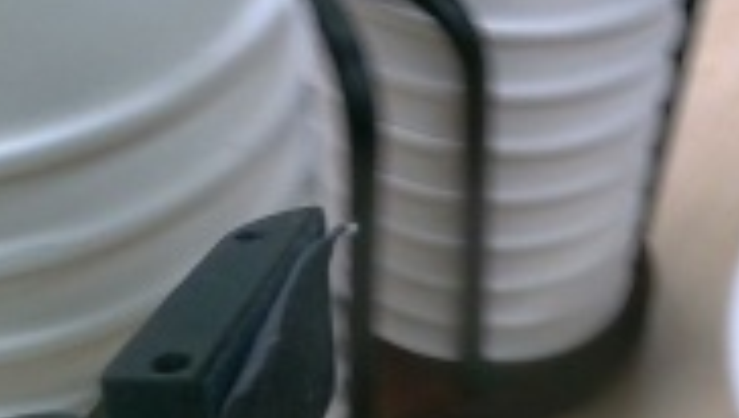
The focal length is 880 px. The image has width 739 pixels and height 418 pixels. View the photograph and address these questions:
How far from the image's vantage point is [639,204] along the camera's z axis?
0.727 ft

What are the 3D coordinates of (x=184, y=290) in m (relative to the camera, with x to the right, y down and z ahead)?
(-0.017, 0.007, 0.085)

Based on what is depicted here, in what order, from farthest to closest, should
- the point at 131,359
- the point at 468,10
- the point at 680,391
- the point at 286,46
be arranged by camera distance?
the point at 680,391 > the point at 468,10 > the point at 286,46 > the point at 131,359

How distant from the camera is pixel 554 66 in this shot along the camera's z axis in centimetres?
17.1

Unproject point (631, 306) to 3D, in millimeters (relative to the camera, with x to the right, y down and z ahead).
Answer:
(76, 28, 247)

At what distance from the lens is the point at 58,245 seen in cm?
11.0

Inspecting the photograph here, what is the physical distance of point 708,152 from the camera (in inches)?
12.31

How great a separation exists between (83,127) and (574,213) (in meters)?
0.124

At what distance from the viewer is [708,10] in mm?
385

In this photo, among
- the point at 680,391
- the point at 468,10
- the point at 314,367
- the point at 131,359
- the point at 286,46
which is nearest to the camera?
the point at 131,359

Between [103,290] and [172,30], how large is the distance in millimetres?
35

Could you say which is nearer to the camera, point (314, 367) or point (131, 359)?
point (131, 359)

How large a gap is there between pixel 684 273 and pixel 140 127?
20.7 centimetres

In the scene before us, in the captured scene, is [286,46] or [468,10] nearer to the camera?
[286,46]

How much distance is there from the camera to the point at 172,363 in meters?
0.075

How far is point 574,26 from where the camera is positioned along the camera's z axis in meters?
0.165

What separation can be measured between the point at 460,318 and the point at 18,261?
0.403 feet

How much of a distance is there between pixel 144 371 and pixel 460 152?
0.113 meters

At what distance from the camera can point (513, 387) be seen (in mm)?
229

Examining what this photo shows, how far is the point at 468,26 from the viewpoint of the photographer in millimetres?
155

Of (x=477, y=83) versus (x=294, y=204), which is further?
(x=477, y=83)

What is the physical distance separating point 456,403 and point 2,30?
0.160m

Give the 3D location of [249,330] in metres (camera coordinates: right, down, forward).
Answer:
(-0.010, 0.011, 0.080)
